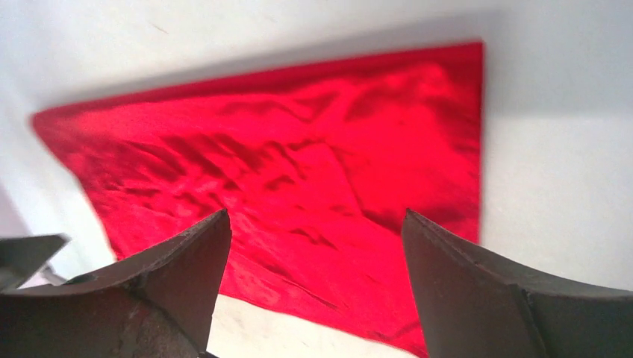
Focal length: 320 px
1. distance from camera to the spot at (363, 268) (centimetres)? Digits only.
24.5
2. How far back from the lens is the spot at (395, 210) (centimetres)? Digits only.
20.8
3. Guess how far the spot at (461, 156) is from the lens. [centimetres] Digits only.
17.1
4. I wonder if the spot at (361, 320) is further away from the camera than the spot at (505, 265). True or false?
True.
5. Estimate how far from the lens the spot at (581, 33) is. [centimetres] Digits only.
13.0
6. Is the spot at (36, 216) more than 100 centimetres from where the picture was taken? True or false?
False.
